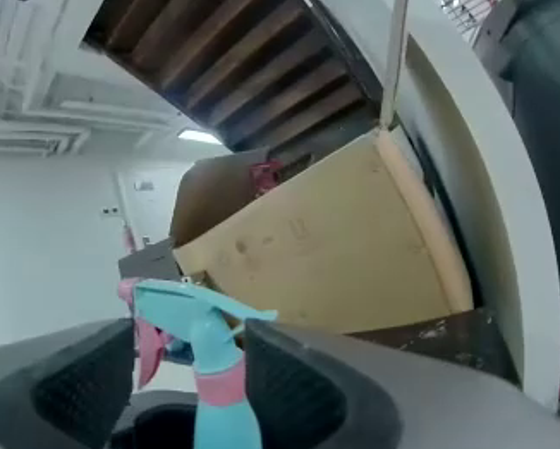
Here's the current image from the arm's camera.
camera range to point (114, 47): 132.2 centimeters
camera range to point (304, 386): 8.4 centimeters
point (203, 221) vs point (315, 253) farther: point (203, 221)
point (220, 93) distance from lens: 188.2 centimeters
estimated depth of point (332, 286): 42.9 centimeters
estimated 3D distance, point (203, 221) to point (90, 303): 208.0 centimeters
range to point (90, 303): 191.5 centimeters
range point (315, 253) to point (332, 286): 6.0 centimeters
